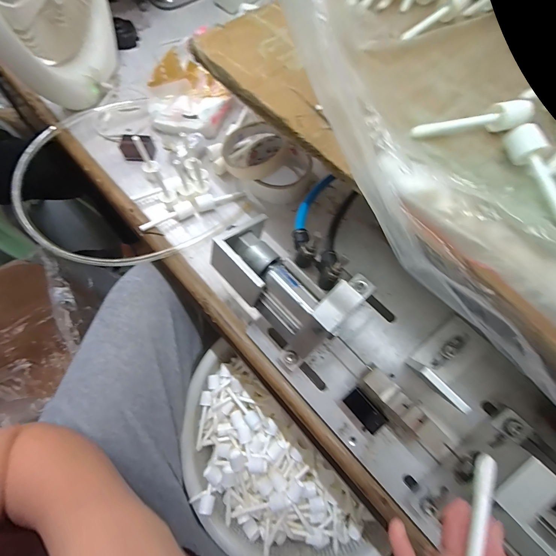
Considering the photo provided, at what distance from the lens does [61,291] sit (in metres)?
0.577

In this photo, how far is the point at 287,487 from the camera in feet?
1.278

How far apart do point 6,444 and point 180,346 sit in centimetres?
19.3

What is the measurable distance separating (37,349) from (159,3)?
89.9cm

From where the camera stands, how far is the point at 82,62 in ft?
1.339

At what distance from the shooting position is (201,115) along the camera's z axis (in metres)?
0.382

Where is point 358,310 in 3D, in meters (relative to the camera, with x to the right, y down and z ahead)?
(0.076, 0.031, 0.273)

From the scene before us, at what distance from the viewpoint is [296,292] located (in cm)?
22.5

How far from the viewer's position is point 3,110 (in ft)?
2.144

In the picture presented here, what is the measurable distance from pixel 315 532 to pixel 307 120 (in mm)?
489

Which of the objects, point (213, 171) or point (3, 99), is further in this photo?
point (3, 99)

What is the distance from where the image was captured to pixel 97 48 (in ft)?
1.400

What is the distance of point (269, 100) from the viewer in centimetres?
23.1

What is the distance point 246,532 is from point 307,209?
0.435 meters

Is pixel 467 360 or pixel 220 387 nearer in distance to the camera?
pixel 467 360

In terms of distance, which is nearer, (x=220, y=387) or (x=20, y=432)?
(x=20, y=432)

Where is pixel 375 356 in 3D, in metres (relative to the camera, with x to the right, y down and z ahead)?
(0.089, 0.072, 0.264)

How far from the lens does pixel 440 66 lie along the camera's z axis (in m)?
0.249

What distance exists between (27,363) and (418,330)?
3.225 ft

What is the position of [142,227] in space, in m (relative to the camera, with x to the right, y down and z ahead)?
(-0.160, -0.060, 0.342)

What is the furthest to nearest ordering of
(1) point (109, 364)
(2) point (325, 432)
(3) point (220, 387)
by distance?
(3) point (220, 387), (1) point (109, 364), (2) point (325, 432)

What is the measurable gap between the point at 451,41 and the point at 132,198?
374mm

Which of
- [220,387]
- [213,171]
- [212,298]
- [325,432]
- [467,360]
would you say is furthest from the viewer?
[220,387]
